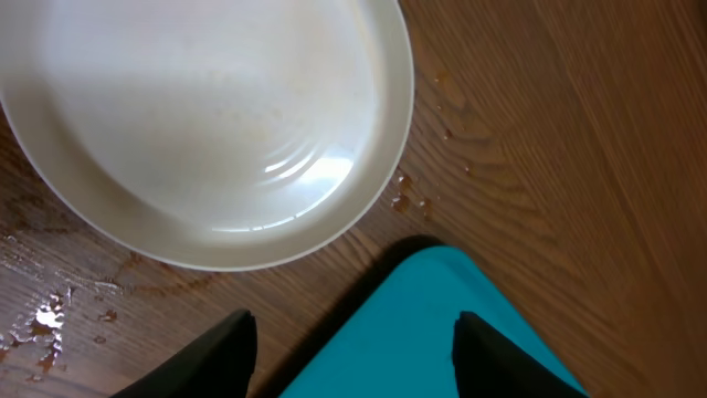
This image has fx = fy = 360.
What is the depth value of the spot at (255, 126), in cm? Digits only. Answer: 19.9
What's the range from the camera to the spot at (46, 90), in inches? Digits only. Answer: 6.3
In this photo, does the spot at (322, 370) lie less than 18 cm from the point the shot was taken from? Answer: No.
